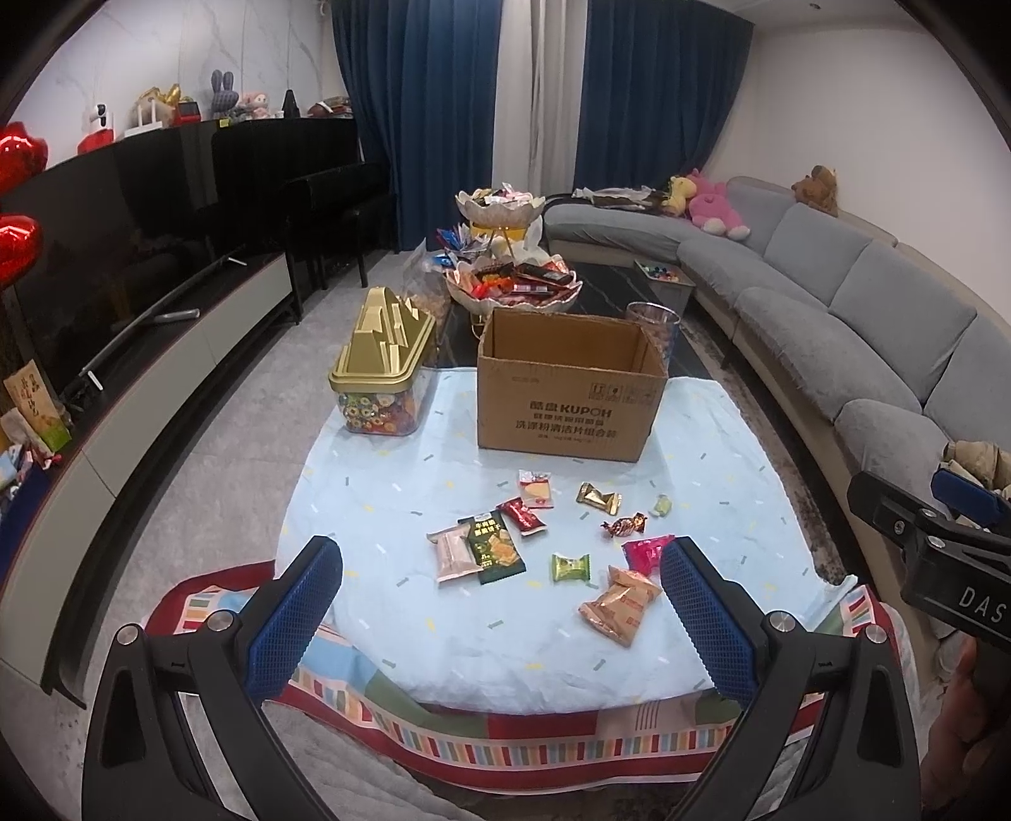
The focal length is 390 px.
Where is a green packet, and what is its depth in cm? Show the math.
Position in the image: (493, 548)
Opposite edges: (472, 552), (511, 538)
Span in pixels = √((511 - 472)² + (552 - 538)²) = 41 px
Real span ≈ 4.7 cm
Distance from the camera = focal length · real span / span in pixels = 390 · 4.7 / 41 = 44.7 cm
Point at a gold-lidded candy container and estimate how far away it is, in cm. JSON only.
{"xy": [380, 377], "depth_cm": 50.4}
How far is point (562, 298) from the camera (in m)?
0.741
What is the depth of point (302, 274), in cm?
187.9
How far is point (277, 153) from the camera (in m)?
1.379
